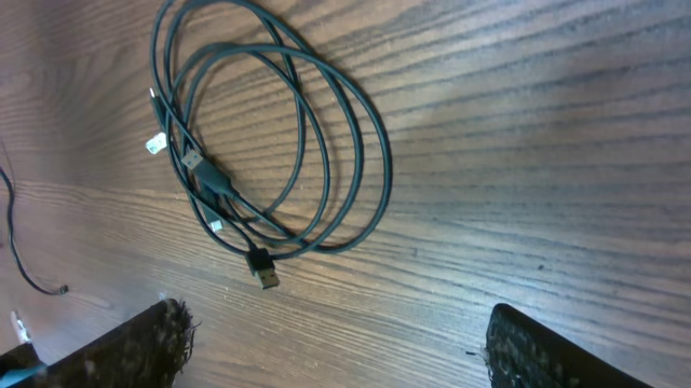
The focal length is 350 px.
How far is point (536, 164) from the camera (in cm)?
15.0
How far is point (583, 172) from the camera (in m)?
0.142
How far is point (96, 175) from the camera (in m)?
0.355
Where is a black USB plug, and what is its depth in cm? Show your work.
Pixel: (260, 260)
Opposite edges: (256, 247), (268, 287)
Apparent span = sqrt((268 - 256)^2 + (287 - 247)^2) = 42 px
True span: about 2.9 cm
Depth = focal length * true span / apparent span = 350 * 2.9 / 42 = 24.2 cm
